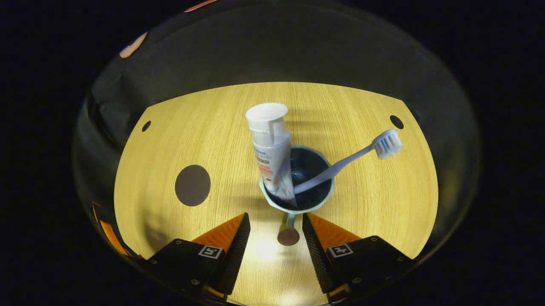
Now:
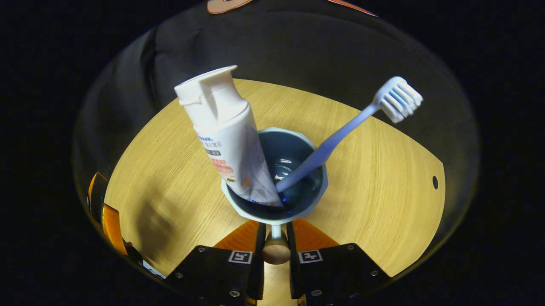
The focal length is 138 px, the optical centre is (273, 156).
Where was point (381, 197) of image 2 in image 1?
[368, 153]
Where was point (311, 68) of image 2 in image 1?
[262, 61]
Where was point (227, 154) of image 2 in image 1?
moved
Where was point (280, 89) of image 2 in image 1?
[239, 88]
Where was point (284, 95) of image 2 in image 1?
[245, 92]
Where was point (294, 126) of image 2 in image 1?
hidden
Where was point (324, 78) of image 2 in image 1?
[276, 66]
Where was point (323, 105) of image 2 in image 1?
[284, 90]
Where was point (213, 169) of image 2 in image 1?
[217, 179]
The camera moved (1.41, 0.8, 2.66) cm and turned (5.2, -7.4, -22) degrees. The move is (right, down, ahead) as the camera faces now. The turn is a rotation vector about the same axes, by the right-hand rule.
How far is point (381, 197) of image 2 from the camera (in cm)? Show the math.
Same point in image 1: (368, 153)
Lens distortion: too large to triangulate
Estimated depth ≈ 17.5 cm
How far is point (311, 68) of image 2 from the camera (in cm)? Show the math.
Same point in image 1: (262, 61)
Lens distortion: too large to triangulate
Estimated depth ≈ 24.6 cm
